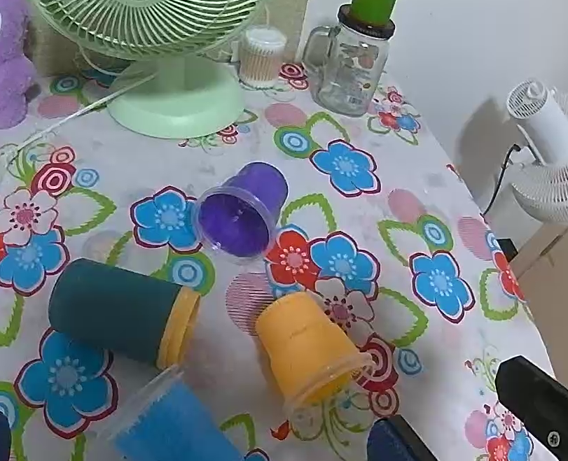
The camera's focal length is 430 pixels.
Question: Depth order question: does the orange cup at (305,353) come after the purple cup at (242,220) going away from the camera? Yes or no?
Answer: No

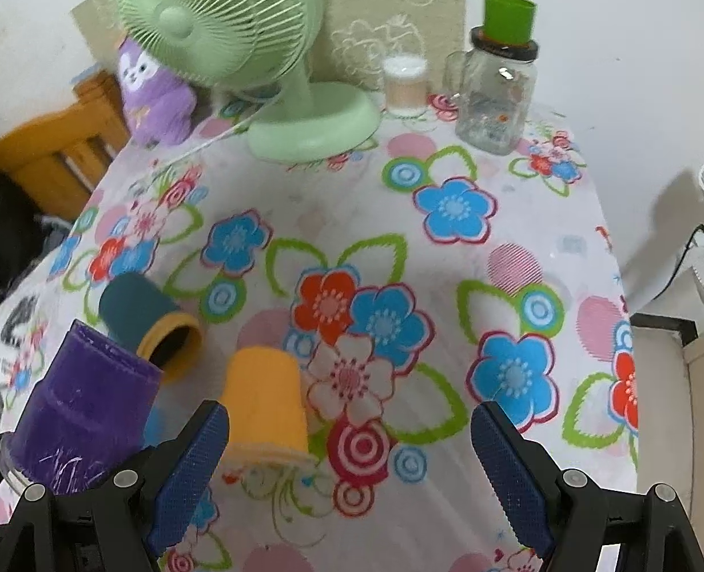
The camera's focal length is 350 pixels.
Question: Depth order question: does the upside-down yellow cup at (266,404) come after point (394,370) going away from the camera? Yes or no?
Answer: No

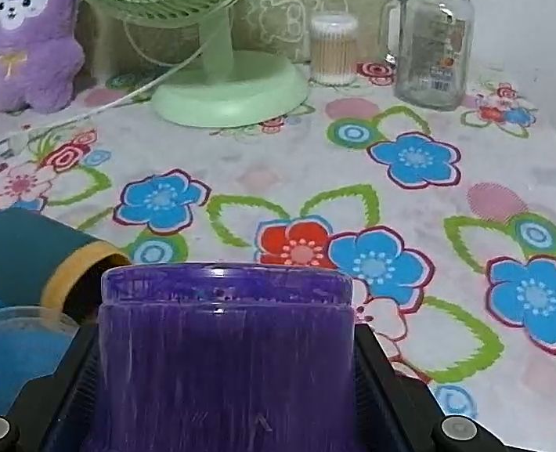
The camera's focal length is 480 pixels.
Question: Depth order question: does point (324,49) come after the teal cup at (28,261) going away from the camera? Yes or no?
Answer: Yes

